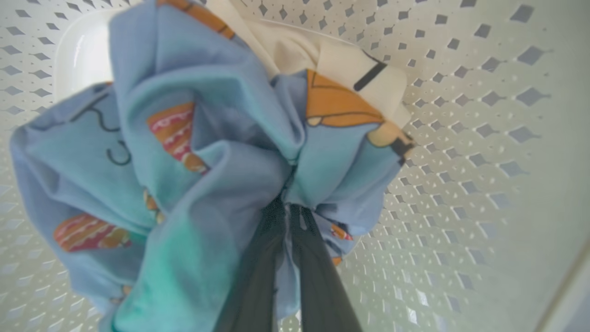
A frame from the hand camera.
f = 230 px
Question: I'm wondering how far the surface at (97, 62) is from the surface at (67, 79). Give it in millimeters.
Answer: 26 mm

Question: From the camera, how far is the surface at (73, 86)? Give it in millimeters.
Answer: 167 mm

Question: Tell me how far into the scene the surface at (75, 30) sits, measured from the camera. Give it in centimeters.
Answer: 13.4 cm

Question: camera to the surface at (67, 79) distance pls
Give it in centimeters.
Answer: 16.1 cm

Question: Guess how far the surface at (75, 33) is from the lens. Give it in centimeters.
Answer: 13.6 cm

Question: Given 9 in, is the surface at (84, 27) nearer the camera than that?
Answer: Yes

